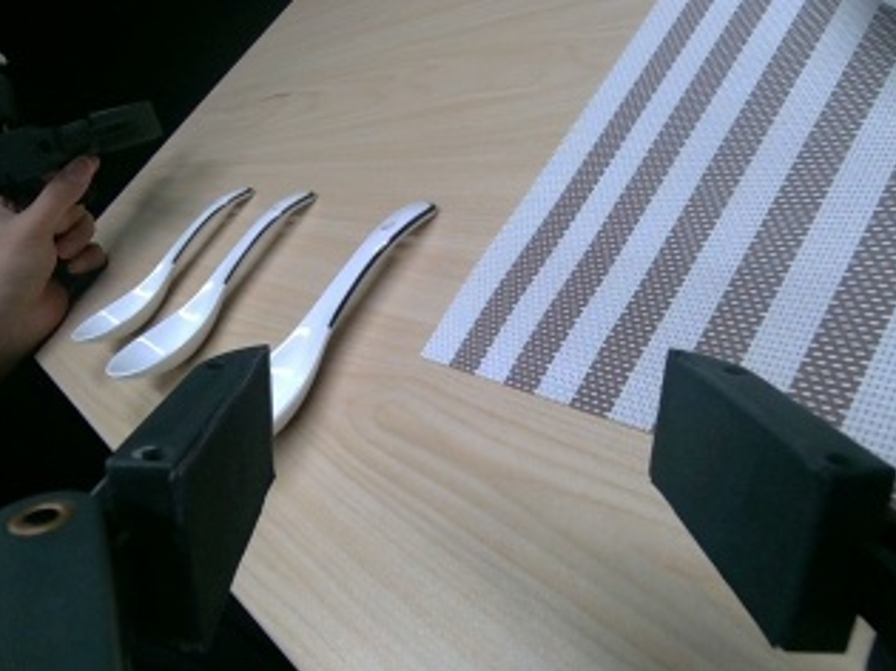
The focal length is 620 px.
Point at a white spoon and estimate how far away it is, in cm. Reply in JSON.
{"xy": [163, 348], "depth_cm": 28.5}
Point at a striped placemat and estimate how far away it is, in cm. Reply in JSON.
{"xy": [758, 220], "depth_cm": 15.9}
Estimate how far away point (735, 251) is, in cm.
15.7
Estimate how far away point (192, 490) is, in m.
0.069
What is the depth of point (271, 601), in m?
0.177
